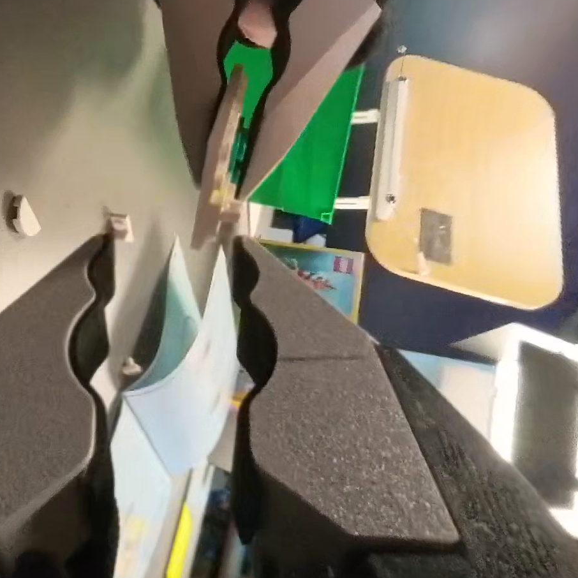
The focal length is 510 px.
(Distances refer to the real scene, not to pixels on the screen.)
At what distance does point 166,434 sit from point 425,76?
63.0cm

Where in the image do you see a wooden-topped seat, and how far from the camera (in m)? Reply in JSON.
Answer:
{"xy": [471, 178], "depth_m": 0.715}

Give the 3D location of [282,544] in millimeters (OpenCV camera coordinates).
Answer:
(-2, 35, 73)

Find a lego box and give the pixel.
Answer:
[312,277]

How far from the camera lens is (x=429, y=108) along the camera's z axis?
29.12 inches

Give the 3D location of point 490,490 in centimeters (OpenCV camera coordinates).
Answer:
(2.6, 2.7, 7.6)

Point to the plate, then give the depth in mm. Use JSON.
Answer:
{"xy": [209, 217], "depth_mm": 131}

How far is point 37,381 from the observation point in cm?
7.9

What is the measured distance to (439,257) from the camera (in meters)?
0.653

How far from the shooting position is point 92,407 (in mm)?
76

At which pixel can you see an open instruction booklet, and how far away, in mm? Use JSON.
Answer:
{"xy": [199, 370], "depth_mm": 318}

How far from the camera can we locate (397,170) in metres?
0.651

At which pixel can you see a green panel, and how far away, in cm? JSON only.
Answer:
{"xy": [312, 151], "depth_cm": 42.3}

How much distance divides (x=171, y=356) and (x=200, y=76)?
21.0 cm

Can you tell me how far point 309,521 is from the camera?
0.225ft

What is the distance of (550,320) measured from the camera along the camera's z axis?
2.324 m

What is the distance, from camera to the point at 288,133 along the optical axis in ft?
0.484
